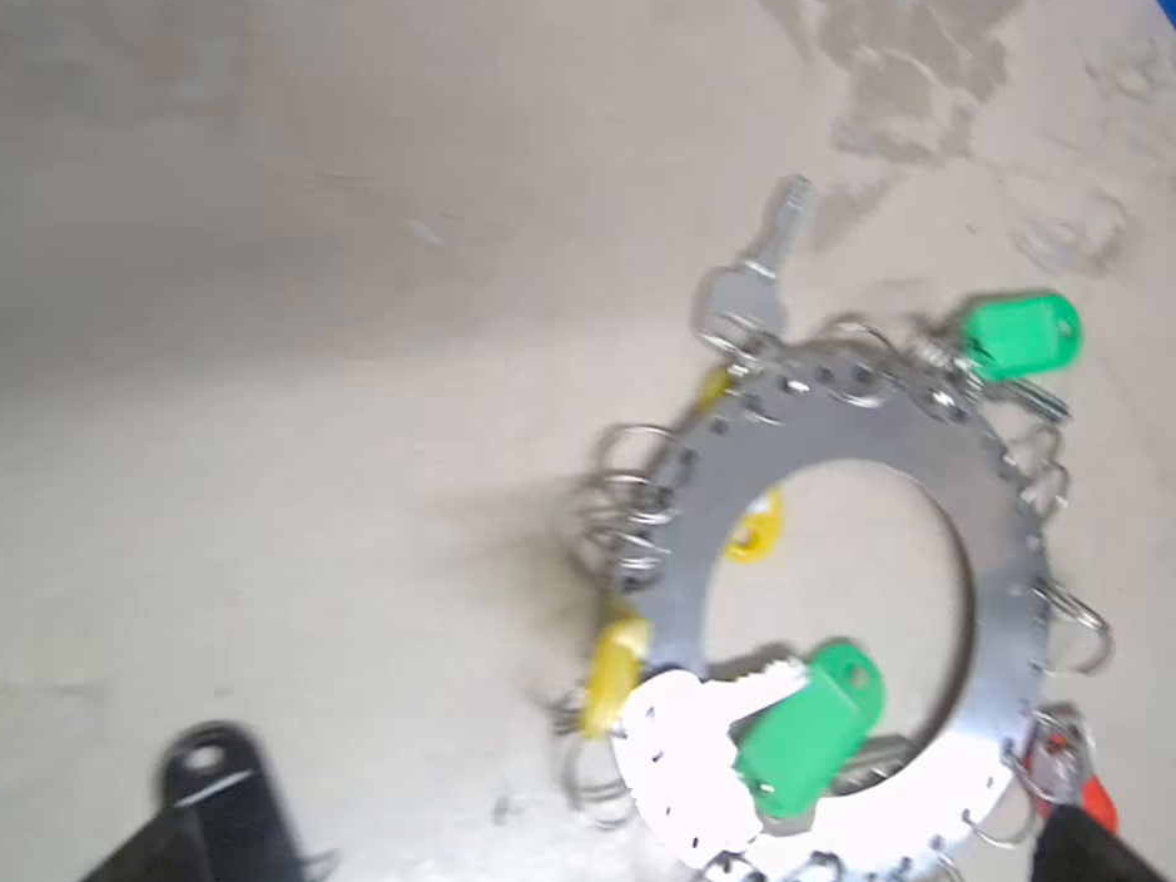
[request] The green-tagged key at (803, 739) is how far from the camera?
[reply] About 22.8 cm.
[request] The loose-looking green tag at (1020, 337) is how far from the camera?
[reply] About 25.6 cm.
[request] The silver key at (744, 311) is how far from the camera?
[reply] About 23.1 cm.
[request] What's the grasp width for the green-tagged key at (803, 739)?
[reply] About 2.5 cm.
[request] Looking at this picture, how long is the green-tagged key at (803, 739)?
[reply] About 4.8 cm.
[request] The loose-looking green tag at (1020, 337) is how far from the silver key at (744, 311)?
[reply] About 9.2 cm.
